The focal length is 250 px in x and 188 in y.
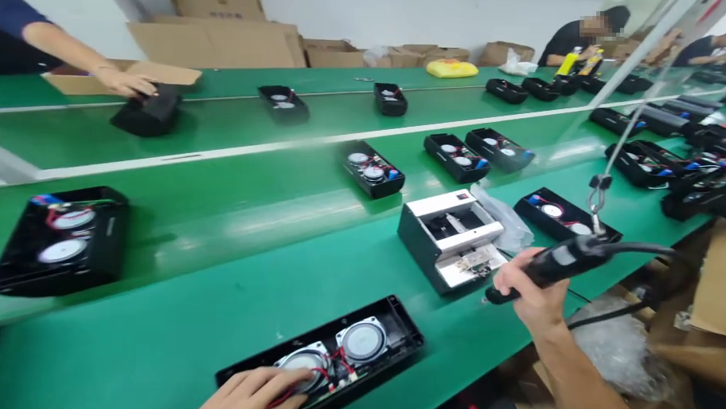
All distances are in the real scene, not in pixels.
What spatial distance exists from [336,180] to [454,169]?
0.306 m

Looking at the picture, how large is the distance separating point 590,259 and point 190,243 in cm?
69.3

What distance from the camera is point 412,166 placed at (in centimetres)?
198.0

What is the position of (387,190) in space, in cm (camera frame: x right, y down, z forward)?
(6.0, -4.6, 60.8)

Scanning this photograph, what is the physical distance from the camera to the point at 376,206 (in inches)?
24.81

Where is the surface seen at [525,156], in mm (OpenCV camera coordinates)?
(474, -189, 649)

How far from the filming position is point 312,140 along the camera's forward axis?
724mm

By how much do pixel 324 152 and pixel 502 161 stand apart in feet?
1.658

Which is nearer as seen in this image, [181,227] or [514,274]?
[514,274]

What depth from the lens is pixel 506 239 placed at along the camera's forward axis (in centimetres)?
35.6

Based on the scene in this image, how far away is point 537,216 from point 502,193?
0.167 metres

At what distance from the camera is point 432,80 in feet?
4.243

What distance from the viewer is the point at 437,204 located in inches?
15.73

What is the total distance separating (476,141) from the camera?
2.401ft

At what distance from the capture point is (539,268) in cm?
23.6

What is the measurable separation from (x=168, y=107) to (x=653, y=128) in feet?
6.145

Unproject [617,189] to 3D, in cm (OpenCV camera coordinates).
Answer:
(76.0, -6.3, 59.7)

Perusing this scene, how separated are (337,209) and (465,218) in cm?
31.1

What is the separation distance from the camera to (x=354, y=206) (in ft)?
2.078
